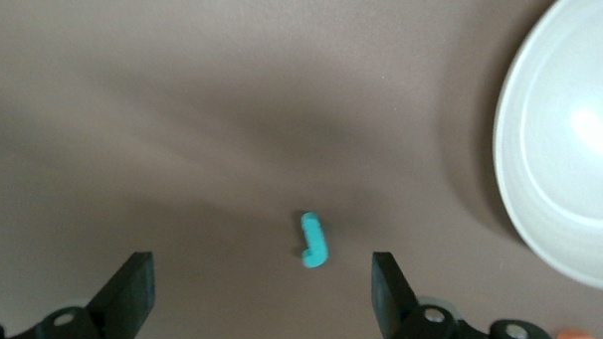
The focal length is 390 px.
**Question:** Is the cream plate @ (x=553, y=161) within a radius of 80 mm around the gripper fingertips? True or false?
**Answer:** false

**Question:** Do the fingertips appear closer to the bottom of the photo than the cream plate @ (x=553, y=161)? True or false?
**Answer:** true

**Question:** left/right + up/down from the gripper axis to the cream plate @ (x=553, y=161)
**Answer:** right: 166 mm, up: 30 mm

